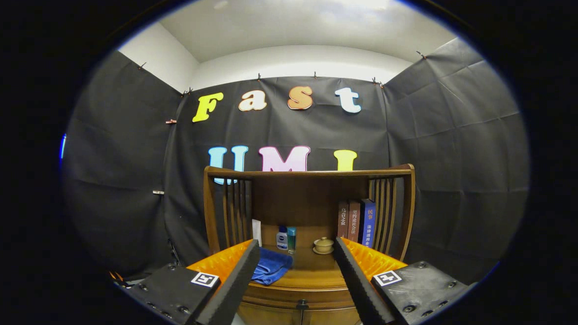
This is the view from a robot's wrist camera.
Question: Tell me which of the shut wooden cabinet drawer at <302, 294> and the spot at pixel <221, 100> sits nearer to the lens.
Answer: It's the shut wooden cabinet drawer at <302, 294>.

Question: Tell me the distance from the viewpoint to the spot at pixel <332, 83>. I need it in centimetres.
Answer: Around 125 cm.

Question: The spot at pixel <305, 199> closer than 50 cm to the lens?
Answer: No.

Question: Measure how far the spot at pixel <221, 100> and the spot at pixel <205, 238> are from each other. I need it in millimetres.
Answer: It's about 1338 mm.

